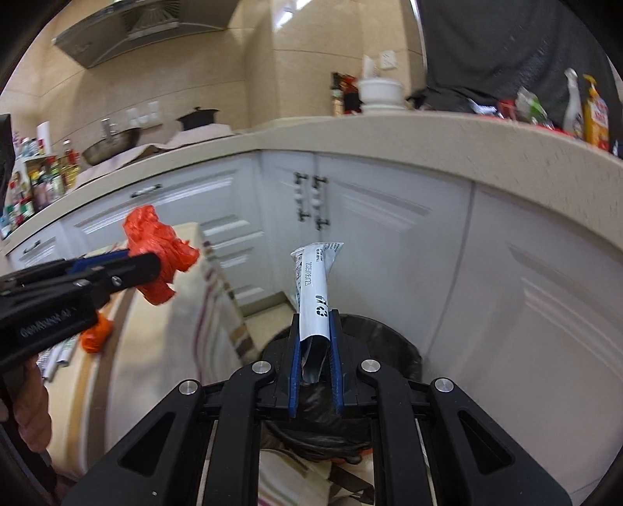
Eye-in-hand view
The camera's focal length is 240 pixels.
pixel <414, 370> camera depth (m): 0.32
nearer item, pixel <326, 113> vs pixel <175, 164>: pixel <175, 164>
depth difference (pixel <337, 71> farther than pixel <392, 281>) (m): 0.41
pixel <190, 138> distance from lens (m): 0.70
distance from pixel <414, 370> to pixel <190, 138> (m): 0.94
